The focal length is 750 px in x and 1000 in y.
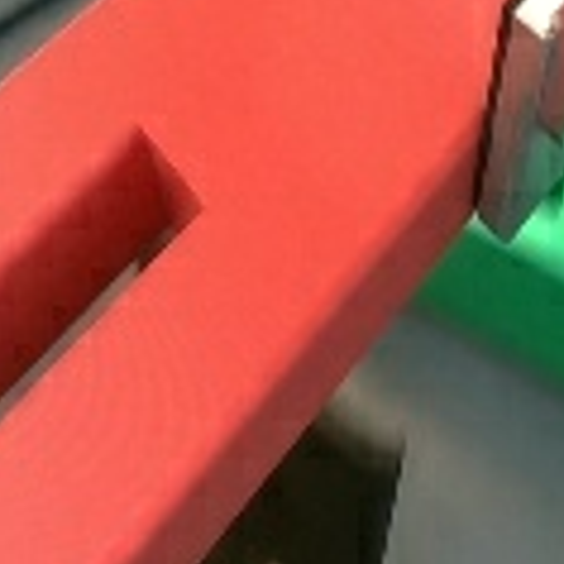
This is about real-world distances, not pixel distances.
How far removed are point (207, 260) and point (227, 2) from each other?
41mm

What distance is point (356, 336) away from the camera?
0.415 ft

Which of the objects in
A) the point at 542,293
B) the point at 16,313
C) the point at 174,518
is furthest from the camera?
the point at 542,293

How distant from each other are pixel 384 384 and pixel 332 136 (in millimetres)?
188

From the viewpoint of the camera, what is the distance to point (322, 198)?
0.120 m

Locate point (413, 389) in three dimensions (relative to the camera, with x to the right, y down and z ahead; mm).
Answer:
(53, 32, 301)

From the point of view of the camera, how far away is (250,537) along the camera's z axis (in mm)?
267

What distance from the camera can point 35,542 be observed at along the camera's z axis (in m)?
0.107

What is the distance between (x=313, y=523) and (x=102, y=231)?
0.157 meters

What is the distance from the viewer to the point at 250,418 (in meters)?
0.111

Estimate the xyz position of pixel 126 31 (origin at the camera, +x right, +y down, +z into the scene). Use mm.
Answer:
(-28, -34, 136)

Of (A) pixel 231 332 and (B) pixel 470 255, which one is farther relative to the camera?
(B) pixel 470 255

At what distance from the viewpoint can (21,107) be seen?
0.436 feet

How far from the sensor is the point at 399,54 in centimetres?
12.9

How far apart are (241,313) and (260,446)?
16 millimetres

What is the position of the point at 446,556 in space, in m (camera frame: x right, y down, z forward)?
(0.059, 0.074, 0.270)

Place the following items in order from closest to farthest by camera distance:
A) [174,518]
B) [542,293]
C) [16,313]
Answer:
[174,518], [16,313], [542,293]

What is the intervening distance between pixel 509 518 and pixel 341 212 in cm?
18.9

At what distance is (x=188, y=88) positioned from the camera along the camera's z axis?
130 millimetres

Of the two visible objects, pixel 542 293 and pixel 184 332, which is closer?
pixel 184 332

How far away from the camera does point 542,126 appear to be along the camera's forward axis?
0.119 metres

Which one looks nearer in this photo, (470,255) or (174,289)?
(174,289)

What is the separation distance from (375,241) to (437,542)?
0.178 metres
